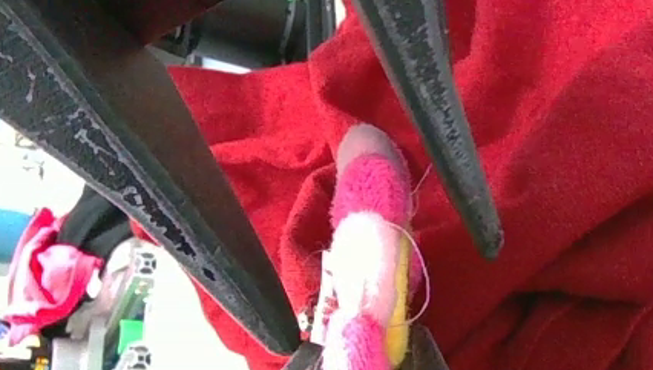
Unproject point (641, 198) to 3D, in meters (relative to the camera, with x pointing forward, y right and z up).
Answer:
(0.142, 0.070, -0.003)

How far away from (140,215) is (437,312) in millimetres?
85

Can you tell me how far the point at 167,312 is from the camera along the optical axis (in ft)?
2.381

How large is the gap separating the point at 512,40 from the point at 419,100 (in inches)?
4.75

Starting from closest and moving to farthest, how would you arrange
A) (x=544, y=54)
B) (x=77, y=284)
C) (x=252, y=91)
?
(x=544, y=54)
(x=252, y=91)
(x=77, y=284)

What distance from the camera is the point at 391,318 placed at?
0.103 meters

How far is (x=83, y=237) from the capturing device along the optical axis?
1033mm

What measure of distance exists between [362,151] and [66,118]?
4.9 centimetres

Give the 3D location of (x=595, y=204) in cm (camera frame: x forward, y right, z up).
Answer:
(14.2, 6.0, -0.4)

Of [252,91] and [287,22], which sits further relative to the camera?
[287,22]

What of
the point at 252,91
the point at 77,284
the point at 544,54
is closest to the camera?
the point at 544,54

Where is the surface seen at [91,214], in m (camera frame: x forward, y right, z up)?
(1.039, -0.348, -0.047)

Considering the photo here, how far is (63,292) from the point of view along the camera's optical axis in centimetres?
100.0

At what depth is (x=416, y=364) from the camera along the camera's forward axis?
11.0 centimetres

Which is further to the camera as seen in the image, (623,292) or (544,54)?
(544,54)

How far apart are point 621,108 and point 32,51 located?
0.375ft

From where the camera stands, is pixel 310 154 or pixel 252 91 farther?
pixel 252 91

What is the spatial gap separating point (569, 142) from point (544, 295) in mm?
43

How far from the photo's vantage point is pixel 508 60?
21.5 centimetres

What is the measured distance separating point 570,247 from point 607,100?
3.4 centimetres

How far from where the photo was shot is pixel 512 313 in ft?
0.560

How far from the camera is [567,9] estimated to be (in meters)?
0.205

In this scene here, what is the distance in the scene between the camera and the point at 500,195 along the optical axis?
0.157 metres
